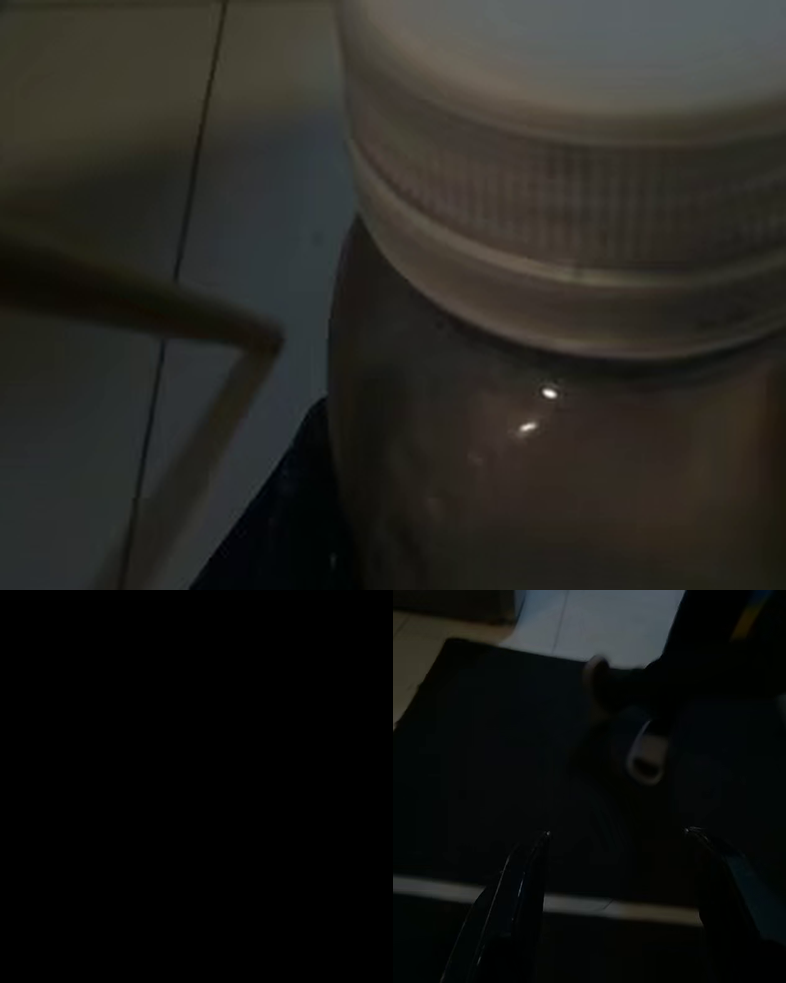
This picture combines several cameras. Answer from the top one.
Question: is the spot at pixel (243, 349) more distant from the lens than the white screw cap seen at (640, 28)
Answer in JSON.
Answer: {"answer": true}

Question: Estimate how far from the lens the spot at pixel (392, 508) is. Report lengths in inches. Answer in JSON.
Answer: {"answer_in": 2.7}

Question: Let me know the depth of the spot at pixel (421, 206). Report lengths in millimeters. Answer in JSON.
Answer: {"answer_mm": 58}

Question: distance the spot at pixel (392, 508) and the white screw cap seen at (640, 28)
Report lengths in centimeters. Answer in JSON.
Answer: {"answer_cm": 3.6}

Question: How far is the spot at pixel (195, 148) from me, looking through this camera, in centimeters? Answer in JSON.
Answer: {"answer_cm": 94.3}

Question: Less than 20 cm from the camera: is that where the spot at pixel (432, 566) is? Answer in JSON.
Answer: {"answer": true}

